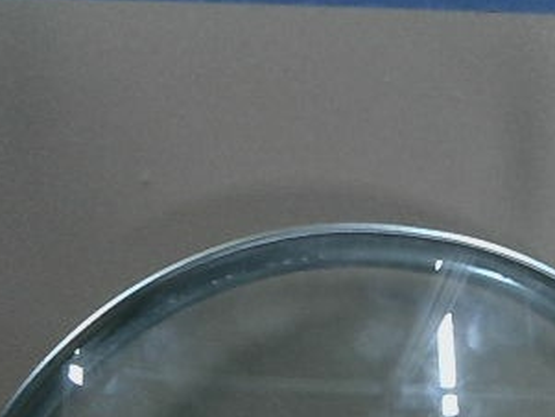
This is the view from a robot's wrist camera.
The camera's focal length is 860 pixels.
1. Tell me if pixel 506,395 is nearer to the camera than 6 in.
nope
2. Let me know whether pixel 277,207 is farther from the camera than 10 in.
nope
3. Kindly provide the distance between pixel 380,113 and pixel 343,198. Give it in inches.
My estimate is 0.8 in.
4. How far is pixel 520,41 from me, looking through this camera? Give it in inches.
I'd say 7.7 in.
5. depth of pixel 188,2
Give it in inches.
Looks like 8.0 in.
